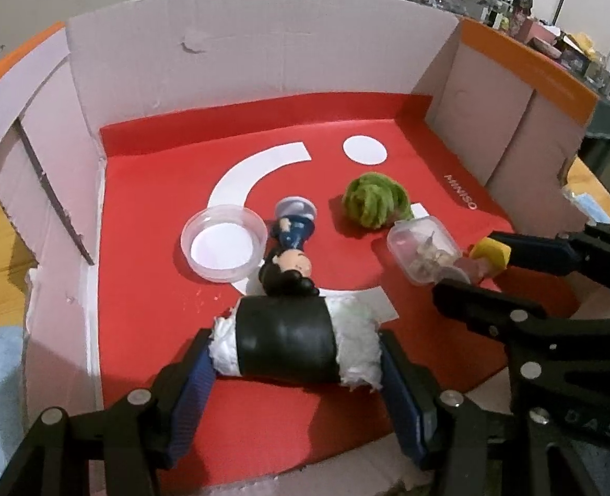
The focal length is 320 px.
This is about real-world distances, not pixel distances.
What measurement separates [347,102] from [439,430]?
22.0 cm

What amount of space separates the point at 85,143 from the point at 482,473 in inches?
8.93

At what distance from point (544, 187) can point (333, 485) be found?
0.209 meters

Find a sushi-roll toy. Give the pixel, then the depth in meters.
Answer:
[290,340], 0.104 meters

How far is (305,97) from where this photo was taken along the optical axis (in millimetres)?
207

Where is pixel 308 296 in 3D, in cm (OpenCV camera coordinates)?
(0.1, 1.9, 12.5)

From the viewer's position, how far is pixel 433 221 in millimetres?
162

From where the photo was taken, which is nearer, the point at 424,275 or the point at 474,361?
the point at 474,361

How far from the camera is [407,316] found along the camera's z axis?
5.60 inches

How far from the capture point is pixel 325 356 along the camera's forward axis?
103mm

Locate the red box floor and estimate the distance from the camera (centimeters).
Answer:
(168, 304), 13.3 centimeters

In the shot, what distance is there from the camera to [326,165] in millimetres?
204

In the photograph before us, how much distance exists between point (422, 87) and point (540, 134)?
0.106m

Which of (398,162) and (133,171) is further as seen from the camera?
(398,162)

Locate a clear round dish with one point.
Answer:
(223, 243)

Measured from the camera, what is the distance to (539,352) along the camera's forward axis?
79 mm

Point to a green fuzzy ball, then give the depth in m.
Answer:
(376, 201), 0.160 m

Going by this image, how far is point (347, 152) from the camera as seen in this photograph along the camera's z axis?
0.215m

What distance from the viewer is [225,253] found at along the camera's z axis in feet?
0.488

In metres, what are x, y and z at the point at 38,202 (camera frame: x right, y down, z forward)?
(-0.106, -0.019, 0.094)
